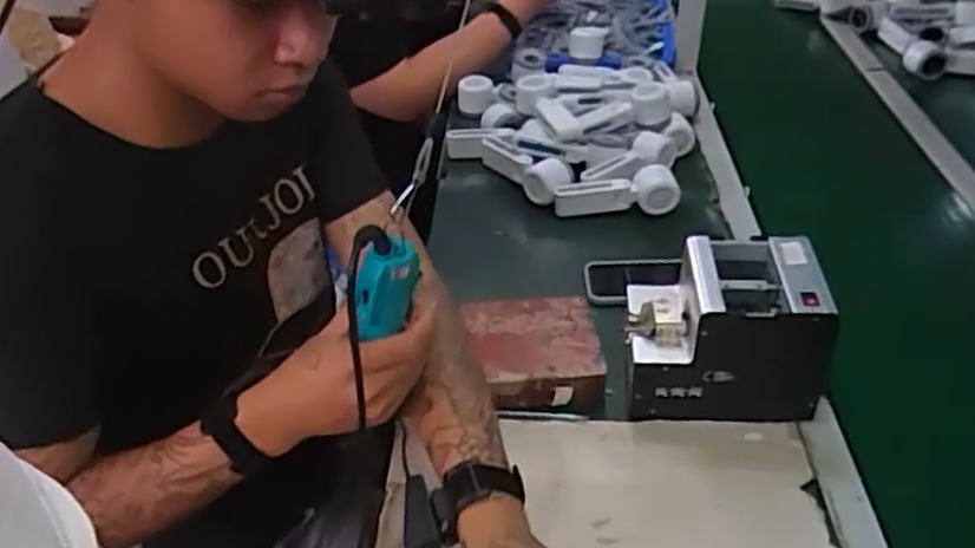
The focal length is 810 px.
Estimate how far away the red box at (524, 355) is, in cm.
88.2
